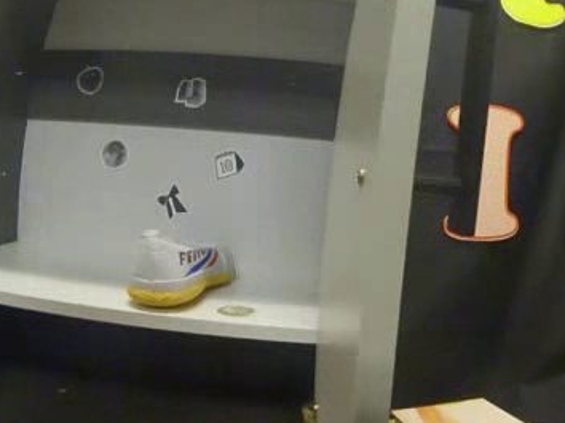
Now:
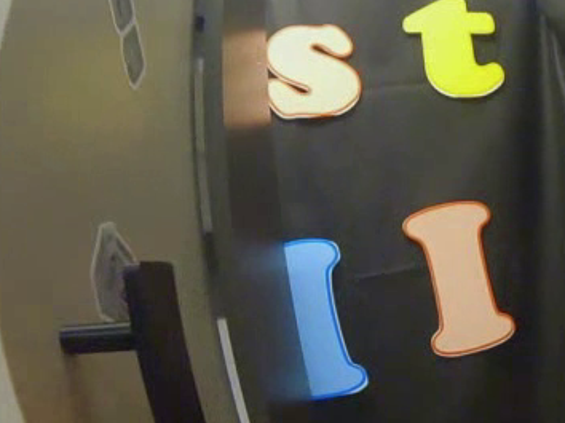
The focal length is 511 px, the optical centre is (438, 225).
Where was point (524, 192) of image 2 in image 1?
[555, 115]
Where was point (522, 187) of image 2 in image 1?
[554, 111]
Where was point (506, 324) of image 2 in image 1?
[512, 223]
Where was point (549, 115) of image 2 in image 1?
out of view
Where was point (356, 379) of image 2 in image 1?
hidden
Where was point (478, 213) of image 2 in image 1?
[514, 121]
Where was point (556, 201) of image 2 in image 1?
out of view
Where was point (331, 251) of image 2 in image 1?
hidden
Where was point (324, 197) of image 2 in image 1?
hidden
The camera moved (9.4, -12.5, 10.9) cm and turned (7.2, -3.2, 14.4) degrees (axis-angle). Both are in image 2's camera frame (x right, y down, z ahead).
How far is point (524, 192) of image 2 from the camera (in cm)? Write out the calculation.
Match in image 1: (555, 115)
Lens distortion: too large to triangulate
Estimated depth ≈ 104.6 cm
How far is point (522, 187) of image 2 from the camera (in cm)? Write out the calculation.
Match in image 1: (554, 111)
Lens distortion: too large to triangulate
Estimated depth ≈ 104.8 cm
